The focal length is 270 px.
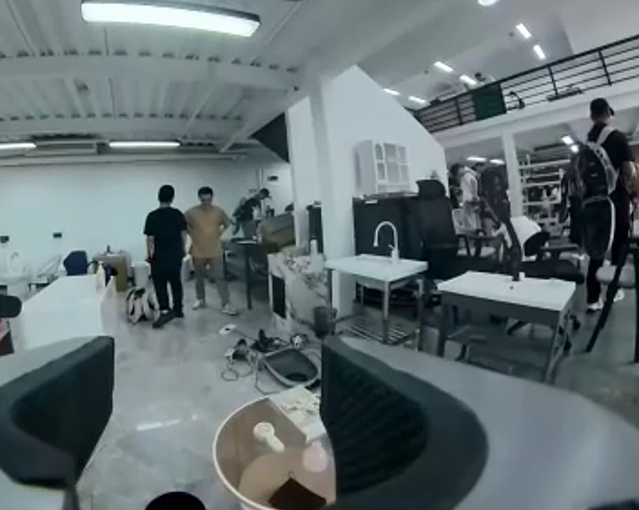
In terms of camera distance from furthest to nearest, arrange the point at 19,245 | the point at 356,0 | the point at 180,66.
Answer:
the point at 19,245 → the point at 180,66 → the point at 356,0

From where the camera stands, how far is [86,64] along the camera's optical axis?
148.4cm

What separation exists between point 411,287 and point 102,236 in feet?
15.883

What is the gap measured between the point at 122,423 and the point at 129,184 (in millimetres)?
4296

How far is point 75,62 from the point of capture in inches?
55.50

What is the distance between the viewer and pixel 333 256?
9.651 feet

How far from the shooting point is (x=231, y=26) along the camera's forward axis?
140.8 centimetres

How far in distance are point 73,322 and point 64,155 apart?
3.530 m

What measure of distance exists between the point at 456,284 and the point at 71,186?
18.234 ft

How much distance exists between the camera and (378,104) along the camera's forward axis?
4434 mm

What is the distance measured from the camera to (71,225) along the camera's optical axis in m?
3.488

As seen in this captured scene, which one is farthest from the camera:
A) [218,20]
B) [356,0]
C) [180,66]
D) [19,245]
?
[19,245]

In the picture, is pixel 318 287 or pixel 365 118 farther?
pixel 365 118

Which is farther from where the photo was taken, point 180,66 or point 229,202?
point 229,202

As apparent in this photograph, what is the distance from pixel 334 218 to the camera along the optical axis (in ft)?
9.331

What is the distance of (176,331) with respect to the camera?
2816mm

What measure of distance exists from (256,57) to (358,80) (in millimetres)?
2311

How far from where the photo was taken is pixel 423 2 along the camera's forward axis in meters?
1.595

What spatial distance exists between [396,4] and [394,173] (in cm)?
282.0

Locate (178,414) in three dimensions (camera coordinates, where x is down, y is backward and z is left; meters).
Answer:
(1.106, -1.567, 0.831)

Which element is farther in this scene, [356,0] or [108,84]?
[108,84]

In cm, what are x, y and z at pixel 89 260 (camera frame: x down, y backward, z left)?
(26.5, -375.7, 400.1)

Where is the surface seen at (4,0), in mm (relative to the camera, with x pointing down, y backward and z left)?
(-1704, -485, 1945)
